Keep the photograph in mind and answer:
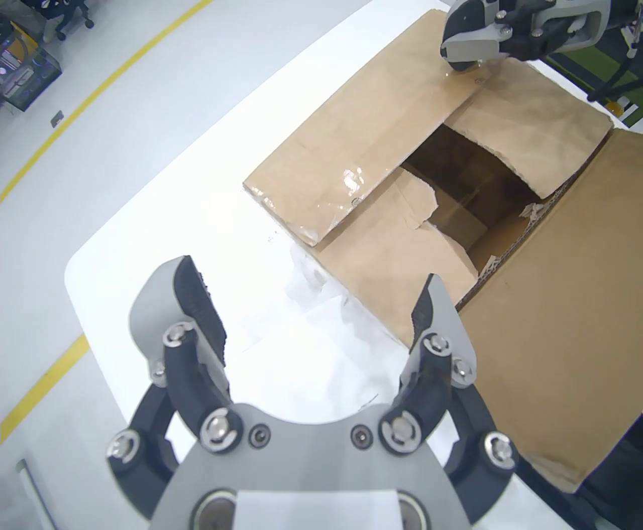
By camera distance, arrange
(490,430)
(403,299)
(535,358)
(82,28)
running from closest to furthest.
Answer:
1. (490,430)
2. (535,358)
3. (403,299)
4. (82,28)

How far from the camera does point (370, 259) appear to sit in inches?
8.40

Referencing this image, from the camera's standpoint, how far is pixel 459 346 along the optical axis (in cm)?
8.9

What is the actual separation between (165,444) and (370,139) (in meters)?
0.266

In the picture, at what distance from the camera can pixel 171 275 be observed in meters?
0.092

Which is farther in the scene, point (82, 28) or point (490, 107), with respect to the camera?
point (82, 28)

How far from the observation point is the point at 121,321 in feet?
1.420

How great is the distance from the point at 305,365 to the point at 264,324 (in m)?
0.090

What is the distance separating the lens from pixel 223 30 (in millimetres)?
1404

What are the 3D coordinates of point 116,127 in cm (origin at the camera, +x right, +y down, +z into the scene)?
(-120.7, -86.0, 138.9)

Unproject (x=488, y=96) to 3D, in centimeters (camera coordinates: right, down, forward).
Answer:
(16.9, -16.6, 21.8)

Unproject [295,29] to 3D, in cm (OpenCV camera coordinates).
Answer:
(-10.2, -137.1, 130.5)

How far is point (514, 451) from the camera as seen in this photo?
0.062 metres

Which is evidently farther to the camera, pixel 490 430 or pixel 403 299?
pixel 403 299

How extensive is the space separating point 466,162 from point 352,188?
0.273 m

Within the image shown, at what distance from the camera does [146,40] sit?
1.520 metres

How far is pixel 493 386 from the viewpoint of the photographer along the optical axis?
15.5cm

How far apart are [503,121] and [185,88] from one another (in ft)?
5.681

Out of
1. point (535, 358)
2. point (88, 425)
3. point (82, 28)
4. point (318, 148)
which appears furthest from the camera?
point (82, 28)

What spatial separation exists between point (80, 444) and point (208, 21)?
2.528 meters

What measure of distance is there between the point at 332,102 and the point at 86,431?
1.648 meters

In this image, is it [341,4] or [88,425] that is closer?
[88,425]

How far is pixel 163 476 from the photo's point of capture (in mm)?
62
